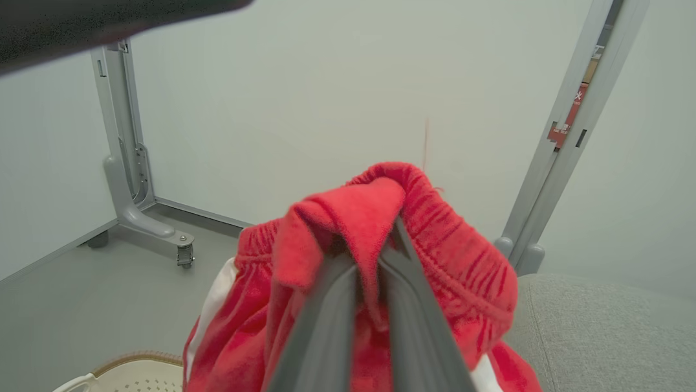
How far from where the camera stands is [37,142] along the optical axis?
1.993 ft

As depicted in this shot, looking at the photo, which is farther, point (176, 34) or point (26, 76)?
point (176, 34)

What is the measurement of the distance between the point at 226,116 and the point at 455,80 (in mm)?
535

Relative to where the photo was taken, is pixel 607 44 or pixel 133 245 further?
pixel 133 245

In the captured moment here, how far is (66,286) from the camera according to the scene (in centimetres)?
73.6

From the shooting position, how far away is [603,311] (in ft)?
1.179

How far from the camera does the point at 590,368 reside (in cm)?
29.8

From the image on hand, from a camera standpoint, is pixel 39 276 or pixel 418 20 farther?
pixel 39 276

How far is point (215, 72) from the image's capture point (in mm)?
730

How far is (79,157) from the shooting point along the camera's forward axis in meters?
0.696

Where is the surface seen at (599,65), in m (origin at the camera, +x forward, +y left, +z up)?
(0.525, -0.449, 0.231)

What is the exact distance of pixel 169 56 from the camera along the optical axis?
0.742 metres

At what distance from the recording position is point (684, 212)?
573 mm

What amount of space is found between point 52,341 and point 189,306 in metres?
0.252

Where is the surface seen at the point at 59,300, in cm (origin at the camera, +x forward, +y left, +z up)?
(70.2, 63.7, -23.1)

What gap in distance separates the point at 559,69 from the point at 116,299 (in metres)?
1.026

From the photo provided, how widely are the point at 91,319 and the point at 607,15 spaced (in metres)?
1.143

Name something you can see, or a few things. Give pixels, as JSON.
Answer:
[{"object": "clothing", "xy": [451, 256]}]
